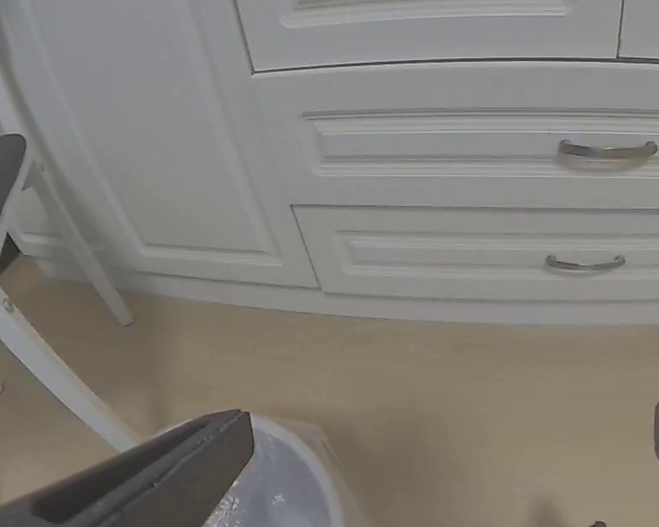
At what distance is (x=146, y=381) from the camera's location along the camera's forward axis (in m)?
0.782

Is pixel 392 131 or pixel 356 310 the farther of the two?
pixel 356 310

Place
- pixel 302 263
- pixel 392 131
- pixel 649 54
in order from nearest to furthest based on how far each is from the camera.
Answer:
pixel 649 54 < pixel 392 131 < pixel 302 263

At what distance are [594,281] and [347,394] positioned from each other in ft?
1.326

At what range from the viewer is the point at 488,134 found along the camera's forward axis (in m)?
0.430

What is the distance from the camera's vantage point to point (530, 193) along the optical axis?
1.533 feet

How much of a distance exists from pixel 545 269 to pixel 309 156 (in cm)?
35.3

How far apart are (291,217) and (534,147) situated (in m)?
0.346

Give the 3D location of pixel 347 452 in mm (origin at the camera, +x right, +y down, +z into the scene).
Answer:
(17, 265, 611)

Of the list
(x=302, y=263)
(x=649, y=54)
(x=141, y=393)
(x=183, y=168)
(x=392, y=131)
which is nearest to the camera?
(x=649, y=54)

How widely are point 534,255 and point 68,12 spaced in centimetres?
70.4

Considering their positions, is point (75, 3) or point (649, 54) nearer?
point (649, 54)

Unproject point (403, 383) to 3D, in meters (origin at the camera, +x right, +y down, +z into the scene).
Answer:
(0.108, 0.185, 0.663)

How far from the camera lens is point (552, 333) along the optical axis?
0.645 metres

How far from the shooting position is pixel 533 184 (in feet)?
1.498

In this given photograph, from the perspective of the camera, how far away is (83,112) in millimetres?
620

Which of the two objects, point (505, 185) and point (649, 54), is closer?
point (649, 54)

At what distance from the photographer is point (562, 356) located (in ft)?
2.008

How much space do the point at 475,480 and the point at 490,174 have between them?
39.3cm

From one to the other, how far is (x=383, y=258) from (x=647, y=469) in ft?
1.534

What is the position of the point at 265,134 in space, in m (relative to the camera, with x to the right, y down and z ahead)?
(-0.083, -0.156, 0.539)

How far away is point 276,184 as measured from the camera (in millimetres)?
593

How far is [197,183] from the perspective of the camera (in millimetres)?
643
